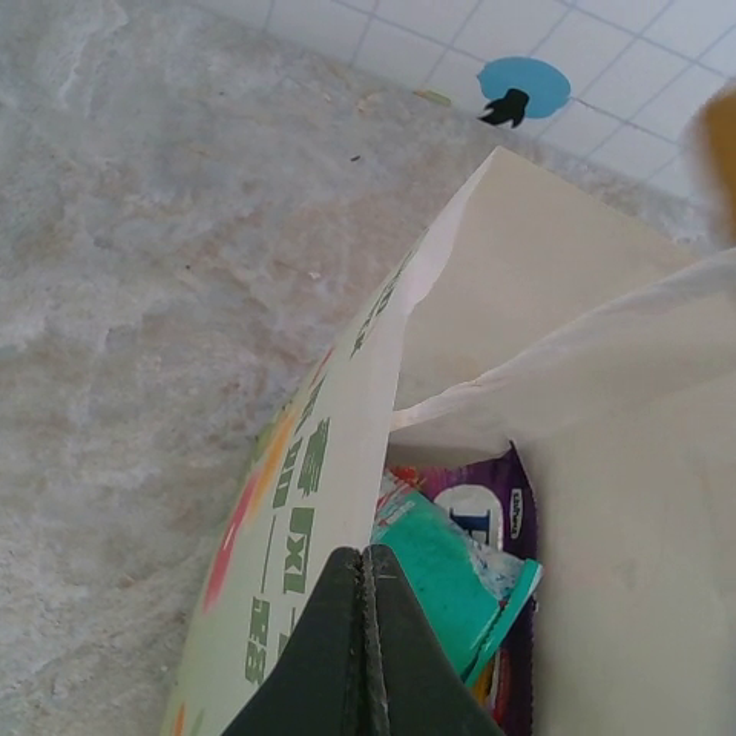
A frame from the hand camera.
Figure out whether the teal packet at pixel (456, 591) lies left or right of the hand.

For the teal packet at pixel (456, 591), it's right.

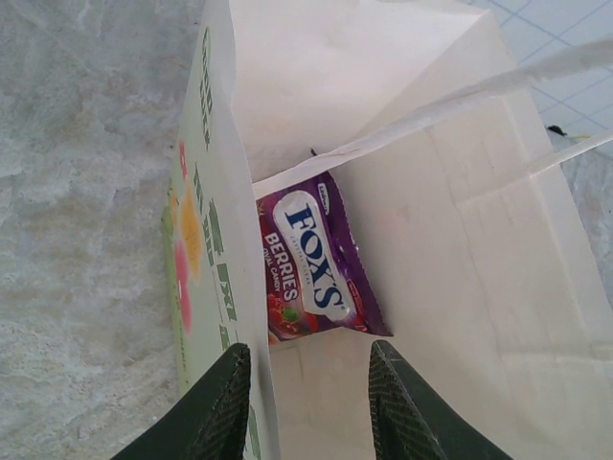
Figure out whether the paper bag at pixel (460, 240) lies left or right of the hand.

For the paper bag at pixel (460, 240), it's right.

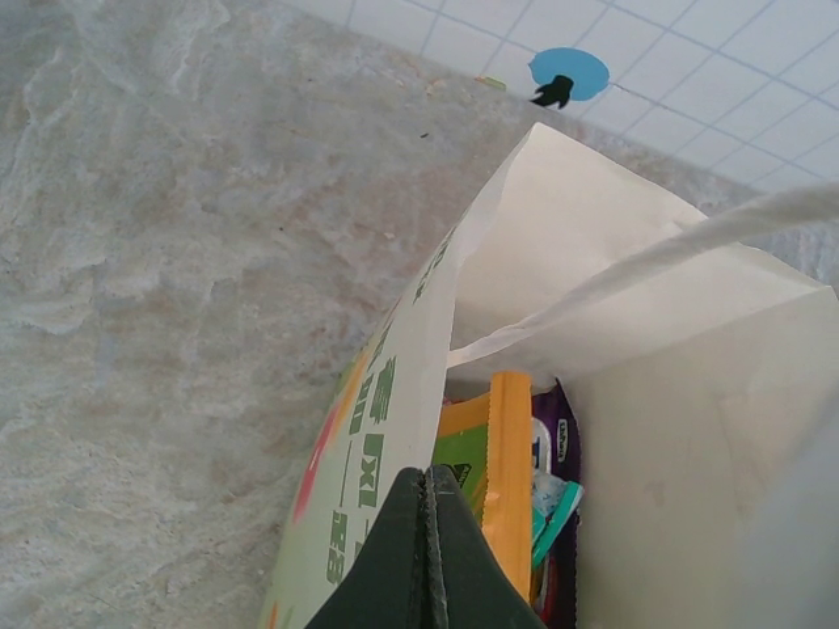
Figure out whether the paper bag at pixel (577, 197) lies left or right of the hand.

For the paper bag at pixel (577, 197), it's right.

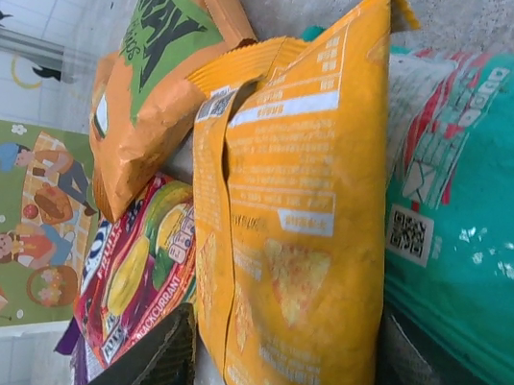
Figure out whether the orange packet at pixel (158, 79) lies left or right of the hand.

For the orange packet at pixel (158, 79), it's left.

